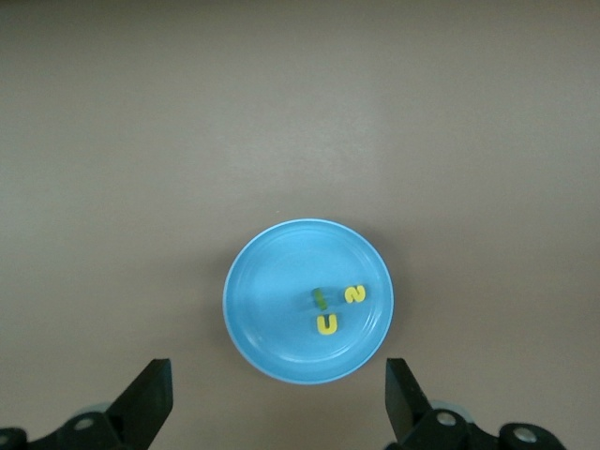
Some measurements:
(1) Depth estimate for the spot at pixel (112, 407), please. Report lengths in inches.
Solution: 4.6 in
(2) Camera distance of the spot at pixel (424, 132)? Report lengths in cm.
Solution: 42.7 cm
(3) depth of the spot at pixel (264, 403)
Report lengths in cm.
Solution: 45.5 cm
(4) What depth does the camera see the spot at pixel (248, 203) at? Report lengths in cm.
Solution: 43.1 cm
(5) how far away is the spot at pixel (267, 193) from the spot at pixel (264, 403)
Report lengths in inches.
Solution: 10.3 in
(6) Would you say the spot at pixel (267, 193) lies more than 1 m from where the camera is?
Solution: nope
